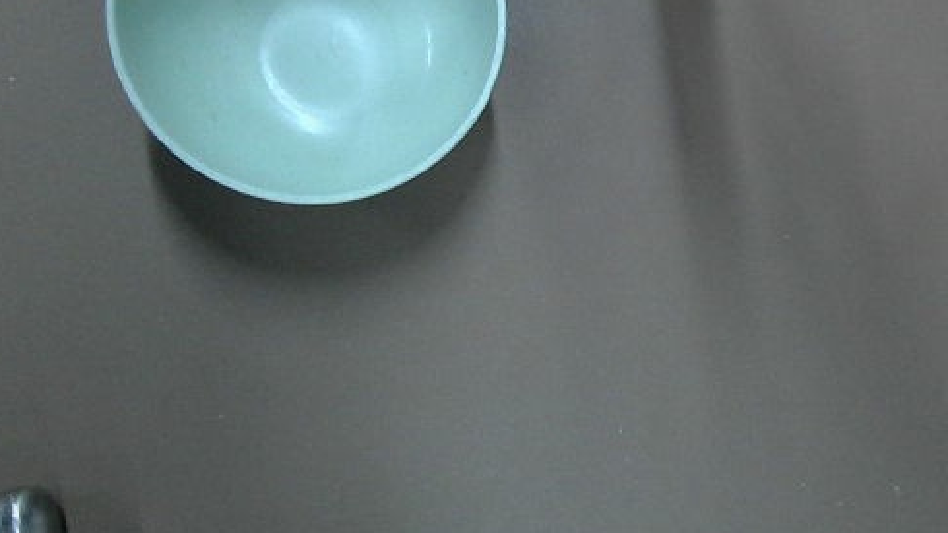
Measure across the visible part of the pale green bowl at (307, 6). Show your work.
Real size ≈ 13.3 cm
Opposite edges: (107, 14), (505, 14)
Apparent size = 505 - 107 = 398 px
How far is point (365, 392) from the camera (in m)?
0.36
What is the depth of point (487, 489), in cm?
36.1
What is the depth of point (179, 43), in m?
0.33
